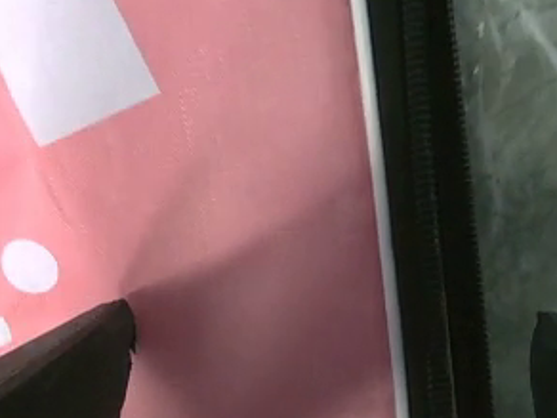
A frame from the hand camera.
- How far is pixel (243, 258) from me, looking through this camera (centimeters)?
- 14.6 centimeters.
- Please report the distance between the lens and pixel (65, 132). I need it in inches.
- 5.9 inches.
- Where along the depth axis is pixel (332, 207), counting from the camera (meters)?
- 0.140 meters.
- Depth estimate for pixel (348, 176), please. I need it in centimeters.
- 13.8 centimeters.
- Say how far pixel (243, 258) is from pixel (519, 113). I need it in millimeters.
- 65 millimeters.
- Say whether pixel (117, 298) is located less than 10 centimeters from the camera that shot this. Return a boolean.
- False
